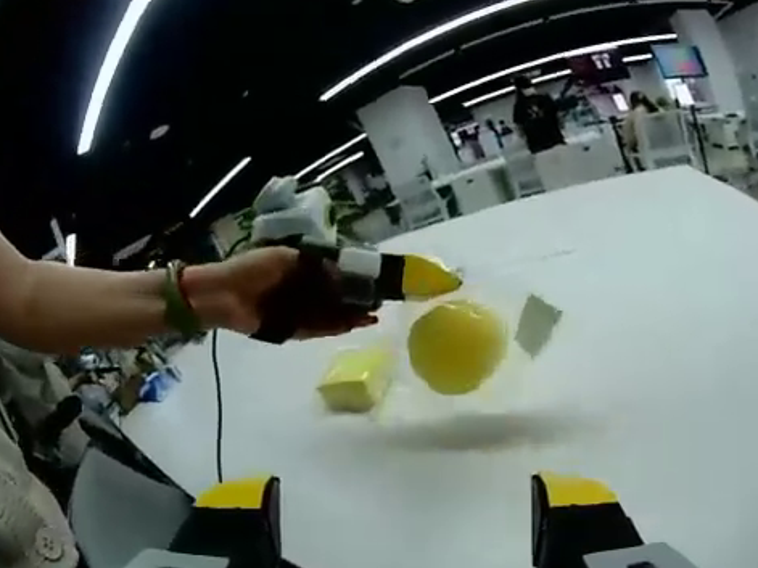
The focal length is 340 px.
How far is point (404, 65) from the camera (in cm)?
411.5
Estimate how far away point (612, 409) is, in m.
0.246
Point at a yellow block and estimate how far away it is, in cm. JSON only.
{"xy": [356, 380], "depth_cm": 40.1}
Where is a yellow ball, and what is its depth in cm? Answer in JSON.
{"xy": [457, 346], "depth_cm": 27.0}
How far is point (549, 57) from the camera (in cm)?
392.8
